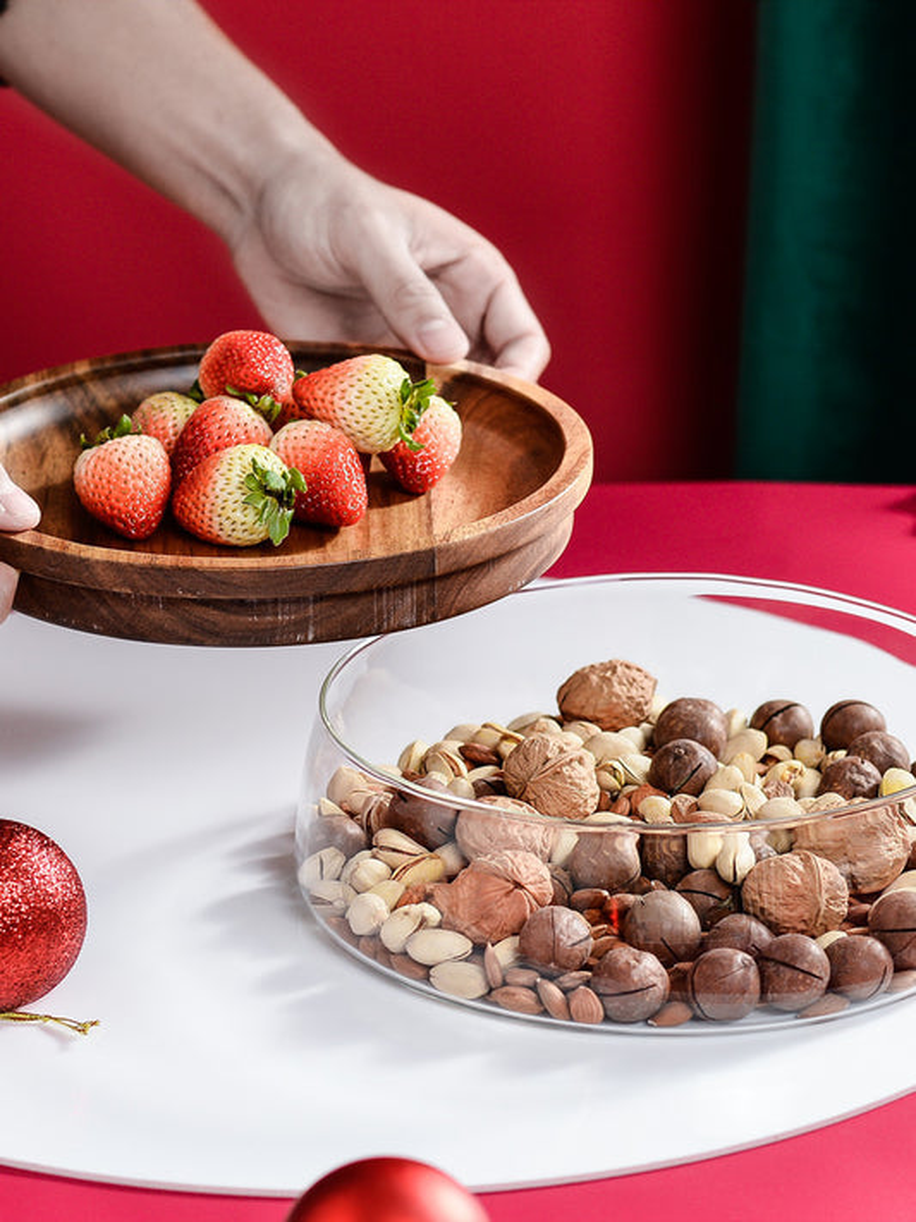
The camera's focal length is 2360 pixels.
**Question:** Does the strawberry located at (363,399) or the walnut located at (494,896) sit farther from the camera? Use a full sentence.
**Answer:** As for the strawberry located at (363,399) and the walnut located at (494,896), the farther away is the strawberry.

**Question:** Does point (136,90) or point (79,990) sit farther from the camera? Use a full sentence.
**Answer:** As for point (136,90) and point (79,990), the farther away is point (136,90).

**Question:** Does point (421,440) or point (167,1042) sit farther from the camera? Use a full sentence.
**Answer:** As for point (421,440) and point (167,1042), the farther away is point (421,440).

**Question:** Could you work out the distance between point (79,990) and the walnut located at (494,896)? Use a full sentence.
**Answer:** As the crow flies, point (79,990) to the walnut located at (494,896) is 13.2 cm.

